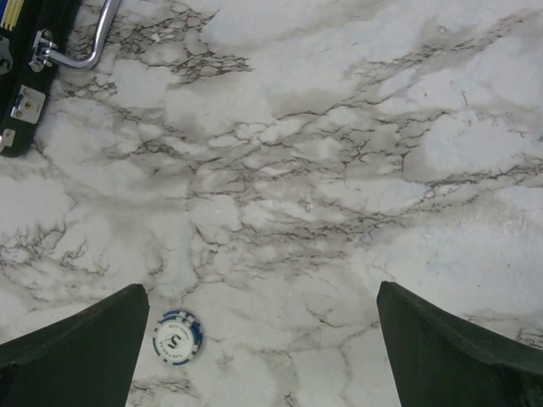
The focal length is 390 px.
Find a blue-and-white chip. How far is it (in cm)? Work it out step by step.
Position in the image: (179, 336)
Edges: (162, 358), (193, 314)
Size in pixels = sqrt((193 - 162)**2 + (358 - 314)**2) = 54 px
Actual size ~ 4.5 cm
Distance = focal length * actual size / size in pixels = 390 * 4.5 / 54 = 32.5 cm
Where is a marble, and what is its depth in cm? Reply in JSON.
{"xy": [259, 160], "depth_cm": 30.8}
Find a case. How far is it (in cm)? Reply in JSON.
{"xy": [10, 40], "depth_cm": 31.3}
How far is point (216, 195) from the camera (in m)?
0.317
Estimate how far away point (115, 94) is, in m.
0.338
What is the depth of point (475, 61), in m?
0.270
